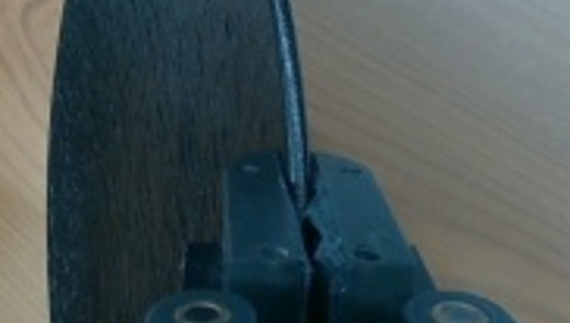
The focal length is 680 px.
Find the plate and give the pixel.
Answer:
(167,73)

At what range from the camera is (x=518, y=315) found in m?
0.212

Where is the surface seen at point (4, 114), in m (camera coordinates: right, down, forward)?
(-0.125, -0.021, 0.295)

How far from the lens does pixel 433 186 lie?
0.743 feet

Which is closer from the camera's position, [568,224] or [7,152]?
[568,224]

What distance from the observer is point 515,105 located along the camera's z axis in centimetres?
22.1

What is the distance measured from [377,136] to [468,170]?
0.104 feet

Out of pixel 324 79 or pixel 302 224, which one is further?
pixel 324 79

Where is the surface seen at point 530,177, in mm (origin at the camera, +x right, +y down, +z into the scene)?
(75, 5, 216)

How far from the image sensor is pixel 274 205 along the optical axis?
0.093 m

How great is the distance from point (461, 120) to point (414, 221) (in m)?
0.036

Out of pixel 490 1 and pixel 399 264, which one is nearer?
pixel 399 264

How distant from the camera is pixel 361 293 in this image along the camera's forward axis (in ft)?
0.254

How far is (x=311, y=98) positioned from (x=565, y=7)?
0.283 feet

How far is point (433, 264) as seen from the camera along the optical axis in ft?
0.730

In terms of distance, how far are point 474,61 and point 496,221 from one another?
52 millimetres

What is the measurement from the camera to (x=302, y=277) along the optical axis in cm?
7.9

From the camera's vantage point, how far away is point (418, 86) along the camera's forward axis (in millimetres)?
233
